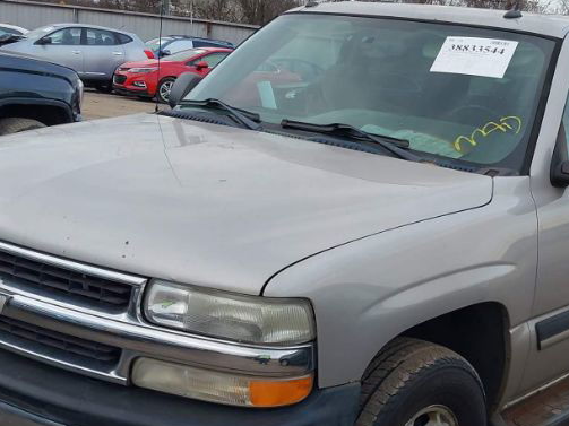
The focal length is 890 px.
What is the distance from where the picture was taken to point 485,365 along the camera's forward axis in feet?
10.1

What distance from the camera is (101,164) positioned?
116 inches

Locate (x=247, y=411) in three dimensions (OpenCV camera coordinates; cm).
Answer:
(-9, 51, 228)

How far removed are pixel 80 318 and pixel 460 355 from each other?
131 centimetres

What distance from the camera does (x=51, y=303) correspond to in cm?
245

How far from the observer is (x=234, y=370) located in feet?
7.36

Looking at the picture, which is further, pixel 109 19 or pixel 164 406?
pixel 109 19

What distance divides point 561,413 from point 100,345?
1.93 meters

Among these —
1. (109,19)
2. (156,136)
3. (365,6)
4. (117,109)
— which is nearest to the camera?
(156,136)

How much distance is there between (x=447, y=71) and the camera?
11.4 feet

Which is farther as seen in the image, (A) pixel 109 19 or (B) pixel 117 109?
(A) pixel 109 19

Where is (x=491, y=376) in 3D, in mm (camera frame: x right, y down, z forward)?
(741, 588, 3092)

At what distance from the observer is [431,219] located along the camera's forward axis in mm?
2677

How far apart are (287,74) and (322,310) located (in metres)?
1.78

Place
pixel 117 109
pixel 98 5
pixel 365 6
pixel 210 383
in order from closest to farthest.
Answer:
pixel 210 383
pixel 365 6
pixel 117 109
pixel 98 5

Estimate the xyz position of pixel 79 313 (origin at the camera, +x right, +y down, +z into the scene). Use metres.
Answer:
(-0.54, 0.27, 2.40)

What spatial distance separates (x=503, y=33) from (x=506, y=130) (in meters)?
0.56

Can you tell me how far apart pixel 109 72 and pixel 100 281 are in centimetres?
1911

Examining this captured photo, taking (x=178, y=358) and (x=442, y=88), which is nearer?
(x=178, y=358)

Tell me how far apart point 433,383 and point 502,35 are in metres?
1.62

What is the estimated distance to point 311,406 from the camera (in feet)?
7.52

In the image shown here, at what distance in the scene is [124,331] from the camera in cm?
232

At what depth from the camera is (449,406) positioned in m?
2.78
